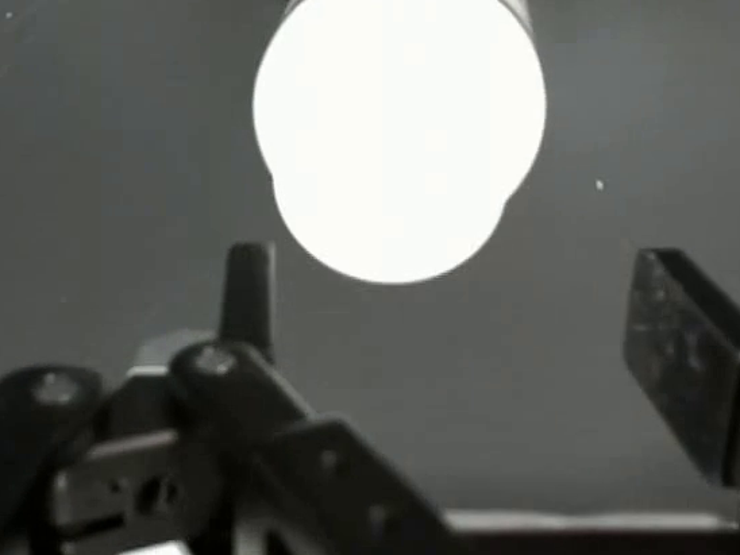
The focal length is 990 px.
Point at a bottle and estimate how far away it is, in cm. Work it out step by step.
Position in the image: (403, 83)
Opposite edges: (277, 31), (537, 153)
Span in the image = √((537 - 277)² + (153 - 31)²) = 287 px
Actual span ≈ 5.3 cm
Depth = focal length · actual span / span in the image = 990 · 5.3 / 287 = 18.3 cm
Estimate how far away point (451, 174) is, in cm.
18.1
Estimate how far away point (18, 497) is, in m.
0.096
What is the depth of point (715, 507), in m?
0.326
